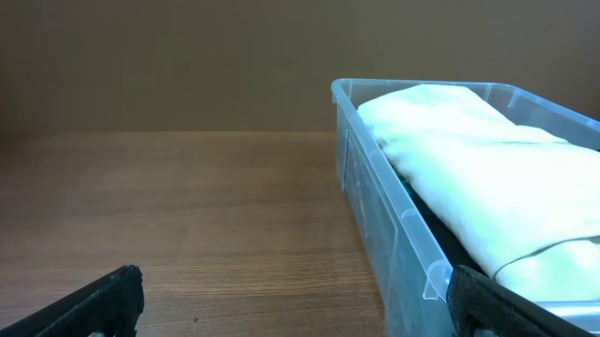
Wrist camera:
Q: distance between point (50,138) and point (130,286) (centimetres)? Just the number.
63.2
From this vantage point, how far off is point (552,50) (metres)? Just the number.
0.592
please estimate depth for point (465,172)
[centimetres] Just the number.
25.2
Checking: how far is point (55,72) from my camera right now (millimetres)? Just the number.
535
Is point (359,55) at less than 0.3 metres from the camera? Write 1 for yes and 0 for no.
0
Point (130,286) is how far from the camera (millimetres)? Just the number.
88
